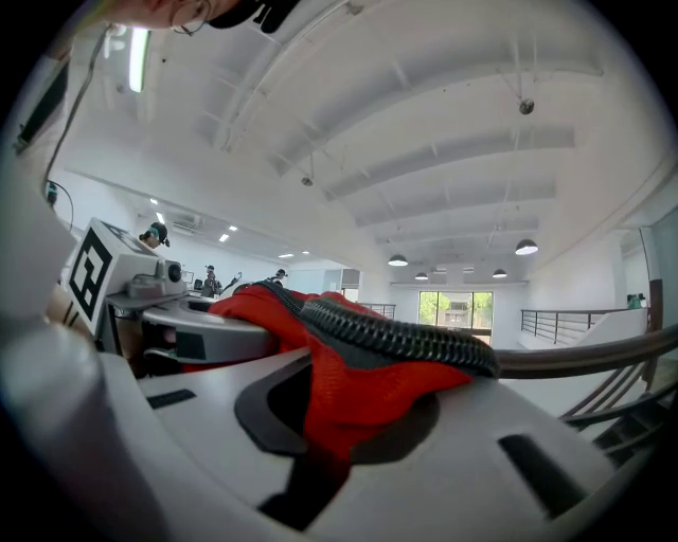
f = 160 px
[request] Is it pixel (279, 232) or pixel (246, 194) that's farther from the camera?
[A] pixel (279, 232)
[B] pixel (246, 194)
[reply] A
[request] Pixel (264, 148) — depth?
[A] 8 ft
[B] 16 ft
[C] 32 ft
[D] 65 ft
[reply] A
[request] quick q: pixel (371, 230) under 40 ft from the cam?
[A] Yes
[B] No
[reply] A
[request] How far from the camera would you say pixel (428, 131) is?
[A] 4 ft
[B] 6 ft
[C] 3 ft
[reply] B
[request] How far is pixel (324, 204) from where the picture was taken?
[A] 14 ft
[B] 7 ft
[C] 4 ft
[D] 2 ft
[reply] A
